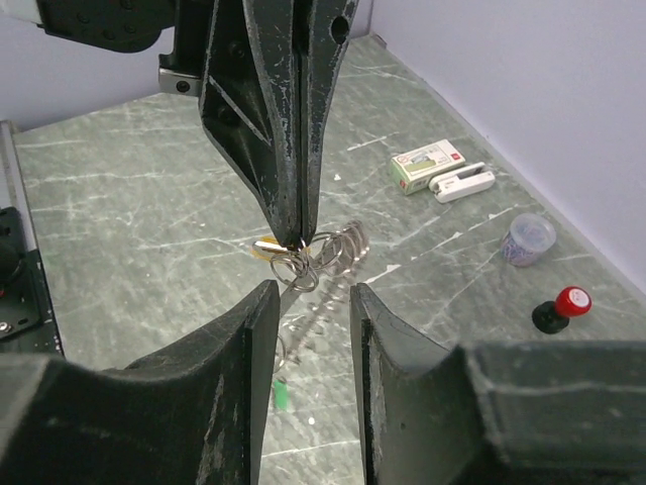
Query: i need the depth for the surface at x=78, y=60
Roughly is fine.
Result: 0.64m
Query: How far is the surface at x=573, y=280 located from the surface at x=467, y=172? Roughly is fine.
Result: 0.22m
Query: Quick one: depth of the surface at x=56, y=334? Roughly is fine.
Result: 0.48m
